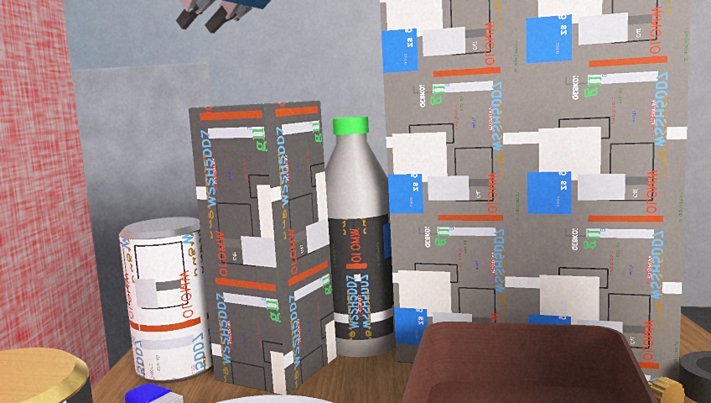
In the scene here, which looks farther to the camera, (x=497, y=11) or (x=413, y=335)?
(x=413, y=335)

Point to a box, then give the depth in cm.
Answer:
(265, 242), 44.2 cm

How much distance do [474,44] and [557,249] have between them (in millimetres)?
159

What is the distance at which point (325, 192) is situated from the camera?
0.497 m

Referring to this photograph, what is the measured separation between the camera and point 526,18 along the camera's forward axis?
0.431 metres

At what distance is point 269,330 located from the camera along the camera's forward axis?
45.4cm

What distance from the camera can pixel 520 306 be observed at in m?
0.467

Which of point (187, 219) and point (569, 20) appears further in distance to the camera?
point (187, 219)

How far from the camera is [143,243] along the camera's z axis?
0.467 m

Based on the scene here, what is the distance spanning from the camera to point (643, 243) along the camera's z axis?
1.421ft

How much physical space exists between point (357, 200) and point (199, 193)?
122 mm

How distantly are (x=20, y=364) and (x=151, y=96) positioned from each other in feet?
4.730

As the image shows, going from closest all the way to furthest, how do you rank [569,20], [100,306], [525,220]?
[569,20]
[525,220]
[100,306]

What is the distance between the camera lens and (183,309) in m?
0.481

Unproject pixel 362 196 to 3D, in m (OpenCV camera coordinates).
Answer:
(0.006, -0.004, 0.498)

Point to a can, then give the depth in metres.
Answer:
(167,299), 0.475 metres

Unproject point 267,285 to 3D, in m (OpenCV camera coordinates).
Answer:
(-0.063, 0.060, 0.448)

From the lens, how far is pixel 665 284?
0.433 m

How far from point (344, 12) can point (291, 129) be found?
2.709 metres
